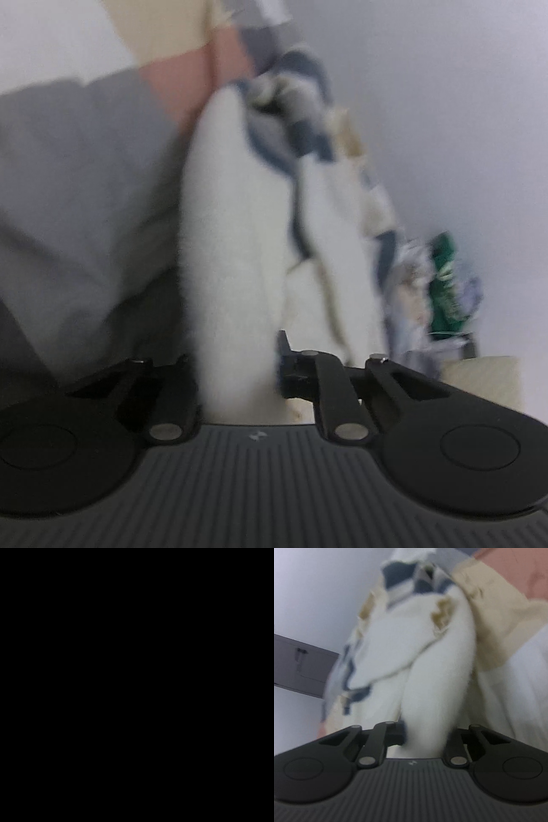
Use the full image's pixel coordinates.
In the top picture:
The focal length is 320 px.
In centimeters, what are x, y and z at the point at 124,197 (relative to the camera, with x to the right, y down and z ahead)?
(-8.2, -4.2, 15.3)

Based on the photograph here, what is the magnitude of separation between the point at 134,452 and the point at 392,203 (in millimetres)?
1416

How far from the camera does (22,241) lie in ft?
0.322

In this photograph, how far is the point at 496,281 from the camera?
1375 mm

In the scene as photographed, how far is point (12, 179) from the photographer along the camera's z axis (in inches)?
3.71

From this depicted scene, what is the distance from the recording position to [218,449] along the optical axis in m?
0.055

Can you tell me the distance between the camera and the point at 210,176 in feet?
0.491

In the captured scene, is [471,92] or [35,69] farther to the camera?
[471,92]

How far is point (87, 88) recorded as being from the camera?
0.131 metres

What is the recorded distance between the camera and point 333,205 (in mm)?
364

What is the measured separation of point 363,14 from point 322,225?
100.2cm

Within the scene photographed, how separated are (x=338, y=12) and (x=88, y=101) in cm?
110.9

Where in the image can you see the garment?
[235,236]

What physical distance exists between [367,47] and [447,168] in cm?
59.0

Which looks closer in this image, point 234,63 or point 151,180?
point 151,180

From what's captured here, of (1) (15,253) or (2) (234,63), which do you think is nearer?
(1) (15,253)

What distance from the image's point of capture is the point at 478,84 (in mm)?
817

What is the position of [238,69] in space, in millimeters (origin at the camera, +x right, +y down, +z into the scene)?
(-36, -225, 287)

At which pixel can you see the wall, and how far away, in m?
(470,127), 0.947 m

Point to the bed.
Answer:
(49, 169)
